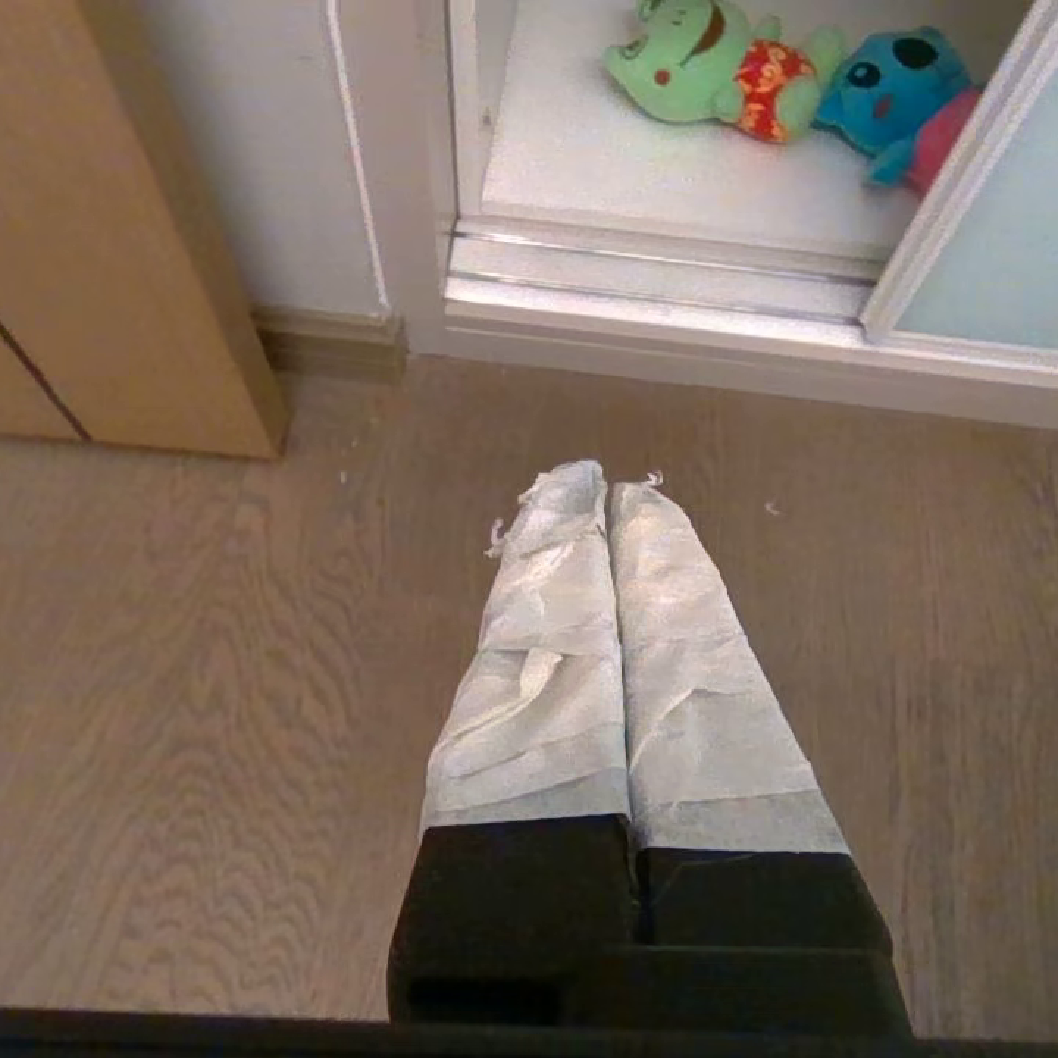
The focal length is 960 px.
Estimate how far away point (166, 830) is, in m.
0.711
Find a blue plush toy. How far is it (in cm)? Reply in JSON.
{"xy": [888, 90], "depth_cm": 80.5}
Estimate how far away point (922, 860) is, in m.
0.710
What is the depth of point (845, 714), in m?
0.754
